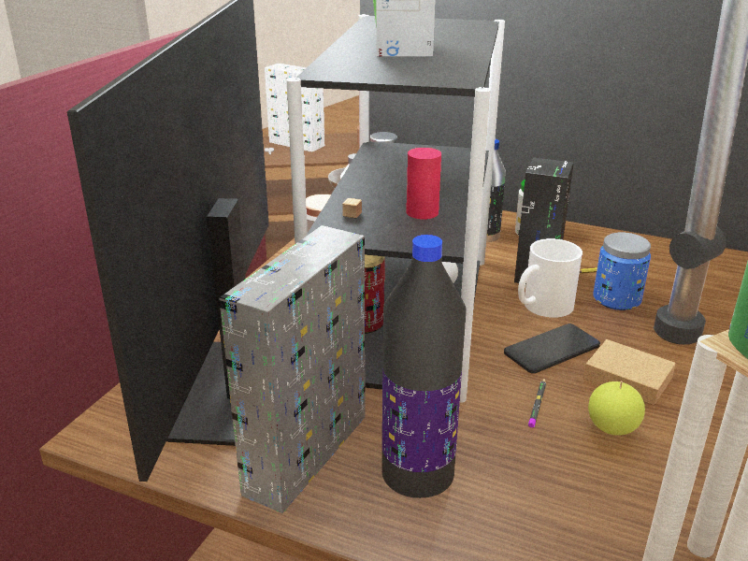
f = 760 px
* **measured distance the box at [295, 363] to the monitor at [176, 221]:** 19.5 cm
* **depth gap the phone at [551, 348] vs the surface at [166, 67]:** 39.4 cm
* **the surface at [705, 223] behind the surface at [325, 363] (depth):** 21.2 cm
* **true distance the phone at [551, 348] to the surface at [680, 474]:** 44.1 cm
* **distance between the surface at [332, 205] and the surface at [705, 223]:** 53.1 cm
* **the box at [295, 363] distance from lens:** 81.1 cm
